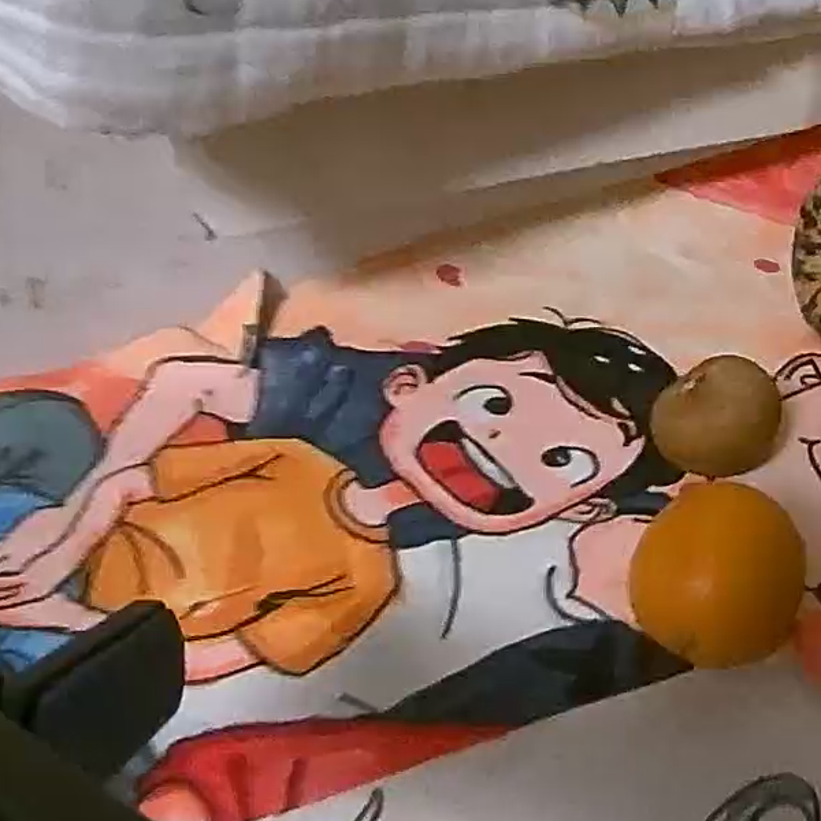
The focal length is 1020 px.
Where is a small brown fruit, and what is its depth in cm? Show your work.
Location: (713, 426)
Edge pixels: (669, 460), (773, 380)
Size in pixels = sqrt((773 - 669)^2 + (460 - 380)^2) = 131 px
Physical size ≈ 3.0 cm
Depth = focal length * physical size / size in pixels = 1020 * 3.0 / 131 = 23.4 cm
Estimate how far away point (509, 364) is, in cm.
26.8
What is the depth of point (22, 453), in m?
0.242
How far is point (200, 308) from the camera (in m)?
0.278
